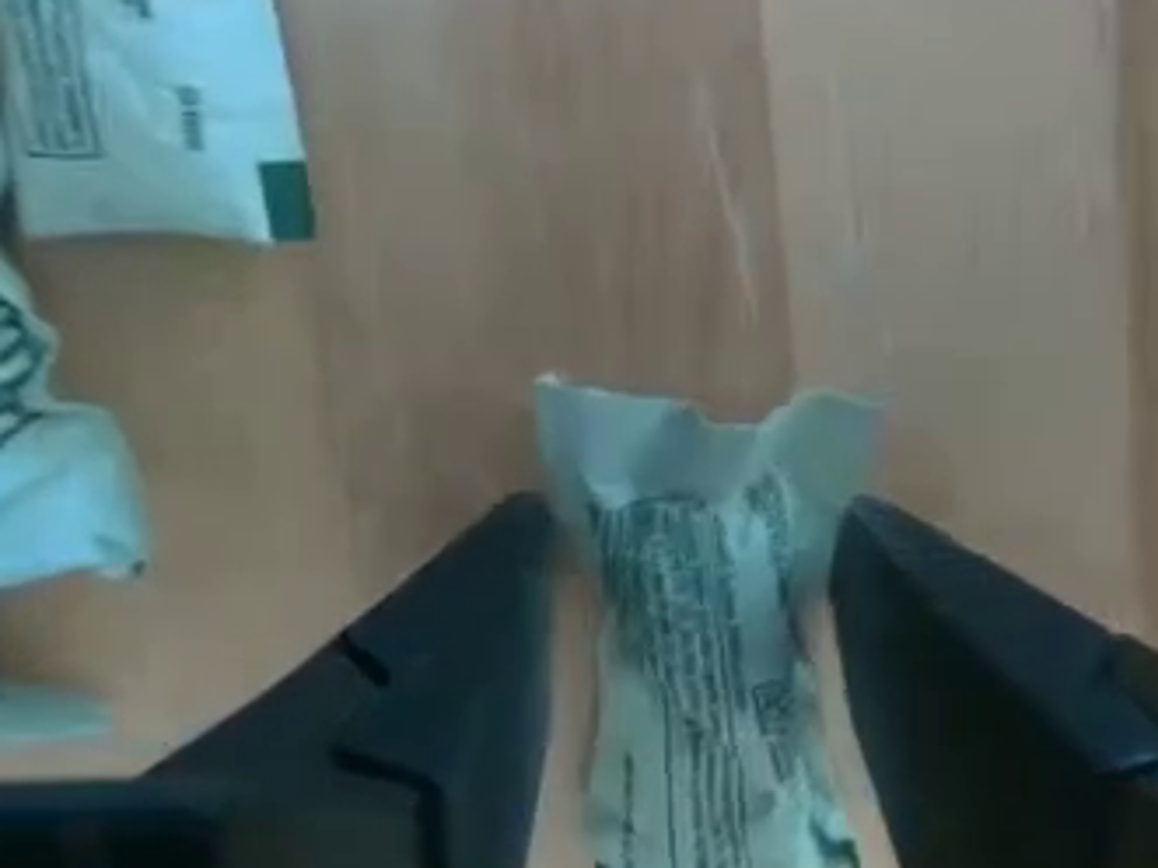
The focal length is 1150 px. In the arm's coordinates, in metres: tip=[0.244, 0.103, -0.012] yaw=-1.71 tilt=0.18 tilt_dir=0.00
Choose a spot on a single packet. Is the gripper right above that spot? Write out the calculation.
Single packet: at (701, 652)
Where the gripper would land: (720, 558)
Error right in the image ≈ -0.001 m
Error up in the image ≈ -0.008 m
Image right, in the arm's axes = (cos(yaw), sin(yaw)) = (cos(-1.71), sin(-1.71)) = (-0.139, -0.990)
Image up, in the arm's axes = (-sin(yaw), cos(yaw)) = (0.990, -0.139)
Move = error right × image right + error up × image up = -0.001 × (-0.139, -0.990) + (-0.008) × (0.990, -0.139) = (-0.008, 0.002) m
Target = tip + move = (0.244, 0.103) + (-0.008, 0.002) = (0.236, 0.105) m
Length of the move = √((-0.008)² + 0.002²) = 0.008 m
Lined up (within 0.02 m)? 0.008 < 0.02, so yes
